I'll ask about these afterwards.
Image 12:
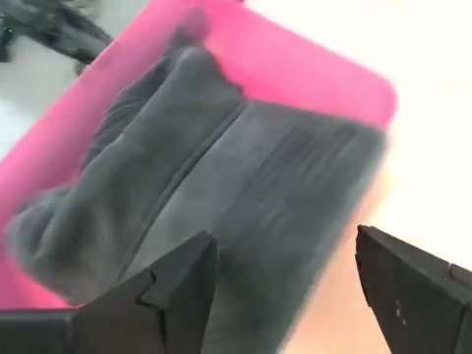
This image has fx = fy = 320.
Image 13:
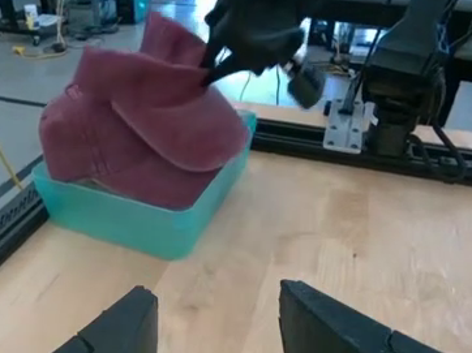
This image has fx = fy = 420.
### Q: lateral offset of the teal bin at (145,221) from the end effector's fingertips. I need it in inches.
1.6 in left.

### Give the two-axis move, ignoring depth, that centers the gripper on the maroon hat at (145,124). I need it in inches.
1.6 in left, 0.0 in up.

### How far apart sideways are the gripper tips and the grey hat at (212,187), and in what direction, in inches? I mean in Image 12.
1.2 in left.

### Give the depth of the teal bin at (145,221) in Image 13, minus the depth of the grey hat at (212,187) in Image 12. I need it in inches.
9.9 in.

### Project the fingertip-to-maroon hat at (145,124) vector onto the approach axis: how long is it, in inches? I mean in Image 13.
Approximately 13.1 in.

